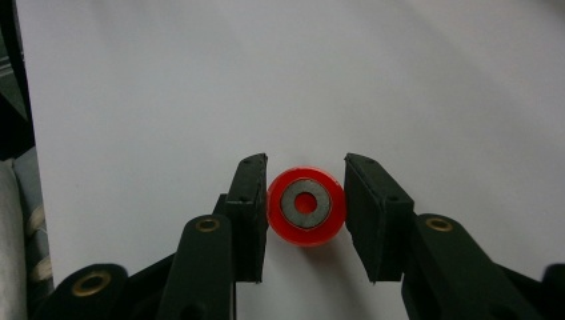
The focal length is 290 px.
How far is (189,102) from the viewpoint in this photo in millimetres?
154

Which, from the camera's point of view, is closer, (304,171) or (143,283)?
(143,283)

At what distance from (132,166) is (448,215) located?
0.145m

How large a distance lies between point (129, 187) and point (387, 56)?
0.497 ft

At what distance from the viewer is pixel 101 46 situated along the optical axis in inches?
6.85

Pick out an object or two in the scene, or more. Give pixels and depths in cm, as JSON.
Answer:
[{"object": "red wheel", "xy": [304, 206], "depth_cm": 9.3}]

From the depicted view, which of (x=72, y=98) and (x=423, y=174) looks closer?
(x=423, y=174)

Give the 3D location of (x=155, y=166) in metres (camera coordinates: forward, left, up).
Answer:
(0.138, 0.060, -0.003)

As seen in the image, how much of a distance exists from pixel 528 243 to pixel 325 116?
100 millimetres

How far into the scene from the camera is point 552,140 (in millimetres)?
137

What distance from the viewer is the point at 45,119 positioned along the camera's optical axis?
15.1cm

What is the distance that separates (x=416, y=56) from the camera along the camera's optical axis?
164 mm

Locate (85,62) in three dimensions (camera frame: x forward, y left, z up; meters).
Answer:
(0.169, 0.115, 0.057)

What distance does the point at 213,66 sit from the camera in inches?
6.48

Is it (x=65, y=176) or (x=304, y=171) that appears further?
(x=65, y=176)

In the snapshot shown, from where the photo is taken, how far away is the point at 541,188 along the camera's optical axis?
0.127m

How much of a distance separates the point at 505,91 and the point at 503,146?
35 mm

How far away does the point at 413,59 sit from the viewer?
16.3cm
